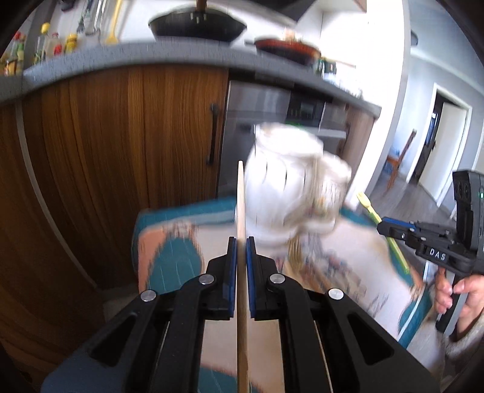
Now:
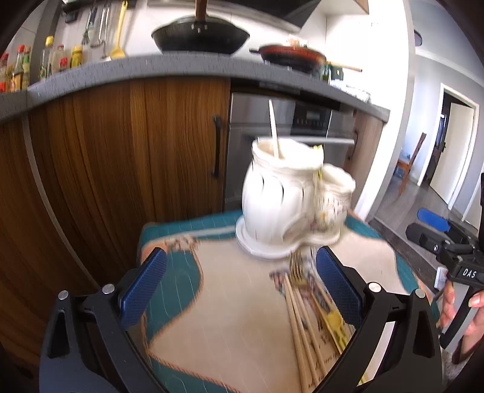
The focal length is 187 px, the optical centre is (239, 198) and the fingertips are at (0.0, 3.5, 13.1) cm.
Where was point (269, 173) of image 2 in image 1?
[273, 158]
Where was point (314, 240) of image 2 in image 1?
[311, 225]
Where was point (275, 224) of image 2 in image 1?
[277, 208]
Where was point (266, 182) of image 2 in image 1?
[269, 167]
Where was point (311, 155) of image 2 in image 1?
[312, 143]
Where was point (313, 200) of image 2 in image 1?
[313, 185]
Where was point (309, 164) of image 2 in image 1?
[310, 151]
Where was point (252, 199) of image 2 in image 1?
[254, 184]
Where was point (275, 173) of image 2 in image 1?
[279, 158]
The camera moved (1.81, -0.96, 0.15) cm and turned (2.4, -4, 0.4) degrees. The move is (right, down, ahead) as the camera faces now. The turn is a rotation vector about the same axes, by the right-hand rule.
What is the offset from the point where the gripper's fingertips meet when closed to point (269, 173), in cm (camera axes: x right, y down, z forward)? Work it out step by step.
Match in image 1: (273, 158)
Lens distortion: small
Corrected for the turn = (273, 158) rotated by (-2.4, 4, -0.4) degrees = (286, 165)
Parallax in x = 286 - 269 = 17 px
Pixels from centre = 286 - 239 = 47 px
Depth = (focal length * move right - pixels from centre * move ahead) / parallax = (187 * 1.81 - 47 * 0.15) / 17 = (338.47 - 7.05) / 17 = 331.42 / 17 = 19.5 cm
Right of the camera = (x - centre x) * depth / focal length = (269 - 239) * 19.5 / 187 = 3.1 cm
Down from the camera = (y - centre y) * depth / focal length = (173 - 198) * 19.5 / 187 = -2.6 cm
From the fingertips = (right, down, depth) - fingertips = (3.1, -2.6, 19.5) - (0.0, 3.5, 13.1) = (3.1, -6.1, 6.4) cm
Between the fingers? no
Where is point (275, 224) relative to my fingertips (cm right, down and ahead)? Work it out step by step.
Match in image 1: (277, 208)
Lens distortion: small
Corrected for the turn = (277, 208) rotated by (-2.4, 4, -0.4) degrees = (291, 216)
Parallax in x = 291 - 275 = 16 px
Pixels from centre = 291 - 239 = 52 px
Depth = (focal length * move right - pixels from centre * move ahead) / parallax = (187 * 1.81 - 52 * 0.15) / 16 = (338.47 - 7.8) / 16 = 330.67 / 16 = 20.7 cm
Right of the camera = (x - centre x) * depth / focal length = (275 - 239) * 20.7 / 187 = 4.0 cm
Down from the camera = (y - centre y) * depth / focal length = (224 - 198) * 20.7 / 187 = 2.9 cm
From the fingertips = (right, down, depth) - fingertips = (4.0, 2.9, 20.7) - (0.0, 3.5, 13.1) = (4.0, -0.6, 7.6) cm
Between the fingers? no
